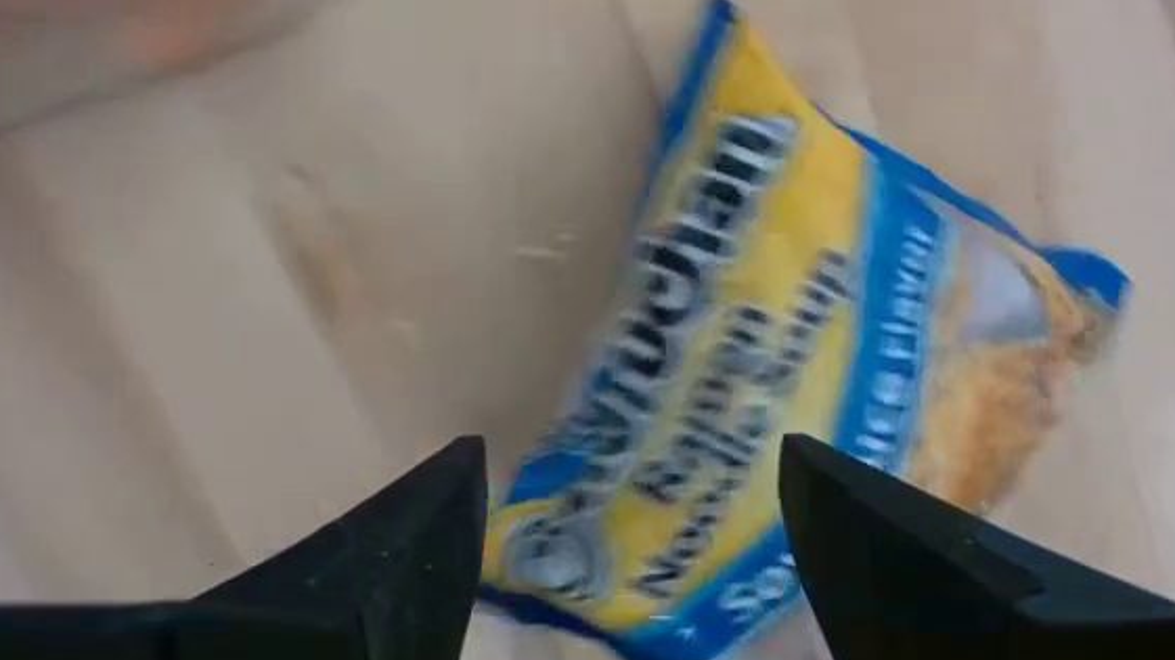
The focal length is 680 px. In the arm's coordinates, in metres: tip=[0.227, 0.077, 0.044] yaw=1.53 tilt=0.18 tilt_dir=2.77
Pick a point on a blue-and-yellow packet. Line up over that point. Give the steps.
Blue-and-yellow packet: pixel (742, 399)
Going straight down, the gripper lands at: (630, 431)
Error right in the picture ≈ 0.021 m
Error up in the picture ≈ 0.005 m
Picture right, in the arm's axes = (cos(yaw), sin(yaw)) = (cos(1.53), sin(1.53)) = (0.041, 0.999)
Picture up, in the arm's axes = (-sin(yaw), cos(yaw)) = (-0.999, 0.041)
Move = error right × picture right + error up × picture up = 0.021 × (0.041, 0.999) + 0.005 × (-0.999, 0.041) = (-0.004, 0.021) m
Goal = tip + move = (0.227, 0.077) + (-0.004, 0.021) = (0.223, 0.098) m
Length of the move = √((-0.004)² + 0.021²) = 0.021 m
Already lined up (within 0.02 m)? 0.021 ≥ 0.02, so no
